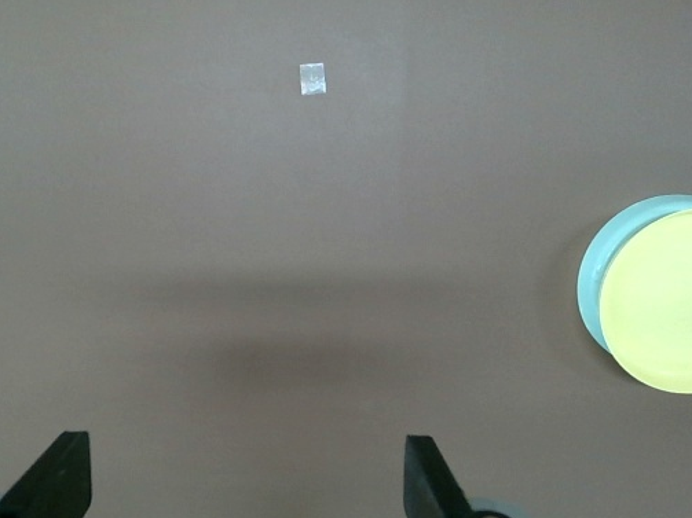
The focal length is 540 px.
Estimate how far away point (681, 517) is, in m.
0.582
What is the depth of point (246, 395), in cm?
58.3
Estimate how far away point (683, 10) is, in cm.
49.6
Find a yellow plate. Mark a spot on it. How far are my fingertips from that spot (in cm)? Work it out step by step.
Where the fingertips would meet: at (248, 446), depth ≈ 16.4 cm
Yellow plate: at (658, 301), depth ≈ 52.5 cm
Forward = object depth − fingertip depth = 52.5 − 16.4 = 36.1 cm
Right of the fingertips ≈ 38.4 cm
Down from the fingertips ≈ -0.6 cm
Distance = √(forward² + right² + down²) = √(36.1² + 38.4² + (-0.6)²) = 52.7 cm
